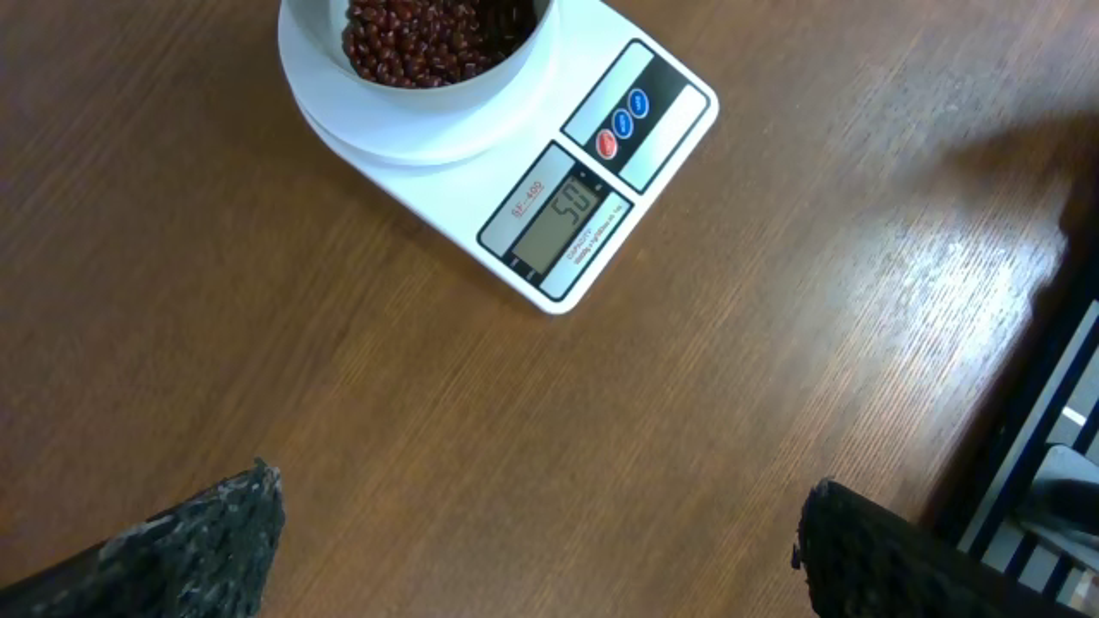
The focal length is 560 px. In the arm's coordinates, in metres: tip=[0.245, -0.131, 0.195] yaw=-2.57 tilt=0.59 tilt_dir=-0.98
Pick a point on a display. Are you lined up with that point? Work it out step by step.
Display: at (558, 224)
Going straight down, the gripper lands at: (554, 423)
Gap right in the image ≈ 0.001 m
Gap up in the image ≈ 0.104 m
Image right, in the arm's axes = (cos(yaw), sin(yaw)) = (cos(-2.57), sin(-2.57)) = (-0.841, -0.541)
Image up, in the arm's axes = (-sin(yaw), cos(yaw)) = (0.541, -0.841)
Move = gap right * image right + gap up * image up = 0.001 * (-0.841, -0.541) + 0.104 * (0.541, -0.841) = (0.055, -0.088) m
New position = tip + move = (0.245, -0.131) + (0.055, -0.088) = (0.300, -0.219) m
Length of the move = sqrt(0.055^2 + (-0.088)^2) = 0.104 m
Lined up (within 0.02 m)? 0.104 >= 0.02, so no
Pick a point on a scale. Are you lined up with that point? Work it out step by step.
Scale: at (591, 205)
Going straight down, the gripper lands at: (554, 423)
Gap right in the image ≈ 0.019 m
Gap up in the image ≈ 0.115 m
Image right, in the arm's axes = (cos(yaw), sin(yaw)) = (cos(-2.57), sin(-2.57)) = (-0.841, -0.541)
Image up, in the arm's axes = (-sin(yaw), cos(yaw)) = (0.541, -0.841)
Move = gap right * image right + gap up * image up = 0.019 * (-0.841, -0.541) + 0.115 * (0.541, -0.841) = (0.046, -0.107) m
New position = tip + move = (0.245, -0.131) + (0.046, -0.107) = (0.291, -0.238) m
Length of the move = sqrt(0.046^2 + (-0.107)^2) = 0.116 m
Lined up (within 0.02 m)? 0.116 >= 0.02, so no
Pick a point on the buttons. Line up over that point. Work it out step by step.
Buttons: at (620, 126)
Going straight down, the gripper lands at: (554, 423)
Gap right in the image ≈ 0.034 m
Gap up in the image ≈ 0.158 m
Image right, in the arm's axes = (cos(yaw), sin(yaw)) = (cos(-2.57), sin(-2.57)) = (-0.841, -0.541)
Image up, in the arm's axes = (-sin(yaw), cos(yaw)) = (0.541, -0.841)
Move = gap right * image right + gap up * image up = 0.034 * (-0.841, -0.541) + 0.158 * (0.541, -0.841) = (0.057, -0.151) m
New position = tip + move = (0.245, -0.131) + (0.057, -0.151) = (0.302, -0.282) m
Length of the move = sqrt(0.057^2 + (-0.151)^2) = 0.161 m
Lined up before moving (within 0.02 m)? 0.161 >= 0.02, so no
